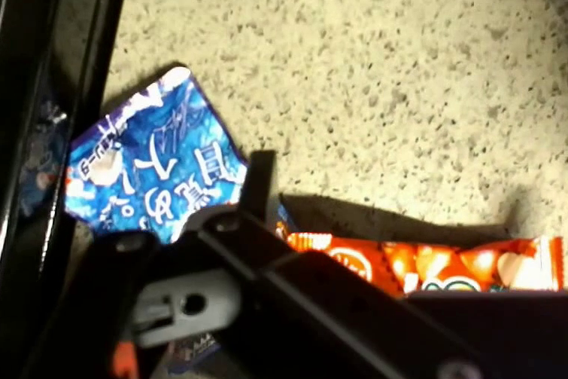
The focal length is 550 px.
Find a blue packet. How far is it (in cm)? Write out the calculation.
Location: (158, 167)
Edge pixels: (75, 216), (221, 123)
Apparent size = sqrt((221 - 75)**2 + (216 - 123)**2) = 173 px
Physical size ~ 7.7 cm
Distance from the camera = focal length * physical size / apparent size = 550 * 7.7 / 173 = 24.5 cm
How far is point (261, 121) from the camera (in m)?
0.27
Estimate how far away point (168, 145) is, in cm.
25.6
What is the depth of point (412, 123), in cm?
27.3
